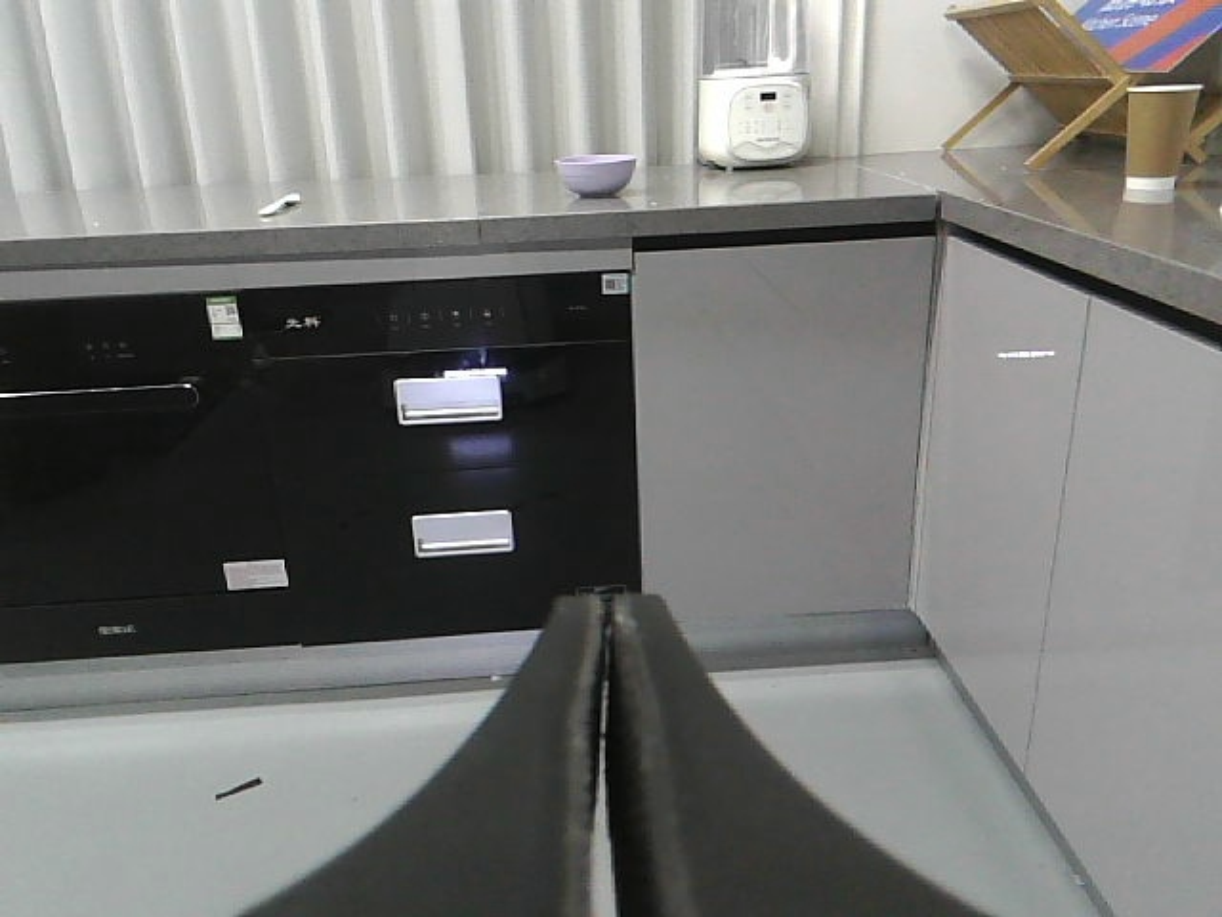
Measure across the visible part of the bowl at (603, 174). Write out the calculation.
Real size ~ 11.2 cm
Edge pixels: (562, 177), (633, 173)
Apparent size = sqrt((633 - 562)**2 + (177 - 173)**2) = 71 px
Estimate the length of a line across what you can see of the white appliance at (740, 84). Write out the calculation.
Real size ~ 20.4 cm
Edge pixels: (699, 84), (808, 84)
Apparent size = 808 - 699 = 109 px
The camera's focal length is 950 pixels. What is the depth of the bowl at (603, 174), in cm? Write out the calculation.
Depth = focal length * real size / apparent size = 950 * 11.2 / 71 = 149.9 cm
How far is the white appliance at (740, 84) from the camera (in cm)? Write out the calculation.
Depth = focal length * real size / apparent size = 950 * 20.4 / 109 = 177.8 cm
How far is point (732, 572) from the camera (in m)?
1.633
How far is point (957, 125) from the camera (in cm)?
197.4
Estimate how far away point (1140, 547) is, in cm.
95.9
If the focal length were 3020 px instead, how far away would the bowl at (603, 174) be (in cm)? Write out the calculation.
Depth = focal length * real size / apparent size = 3020 * 11.2 / 71 = 476.4 cm
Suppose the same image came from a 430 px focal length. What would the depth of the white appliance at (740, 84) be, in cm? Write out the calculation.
Depth = focal length * real size / apparent size = 430 * 20.4 / 109 = 80.5 cm
